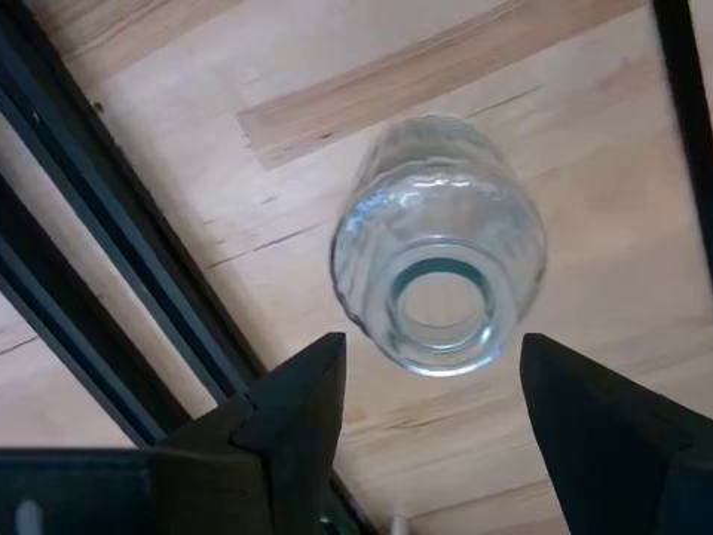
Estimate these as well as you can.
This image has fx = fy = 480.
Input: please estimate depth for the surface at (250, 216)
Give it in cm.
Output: Approximately 21.0 centimeters.
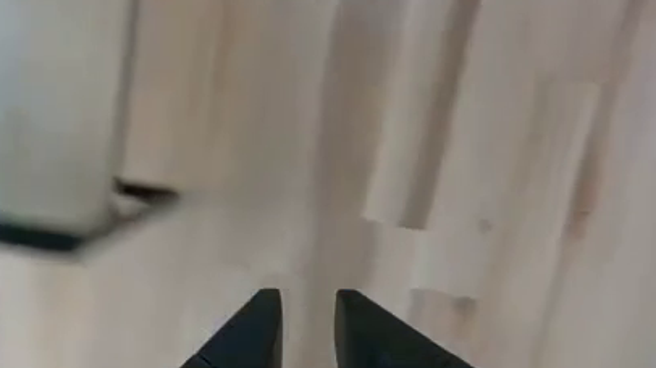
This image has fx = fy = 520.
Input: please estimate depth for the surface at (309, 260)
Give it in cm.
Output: Approximately 35.6 centimeters.
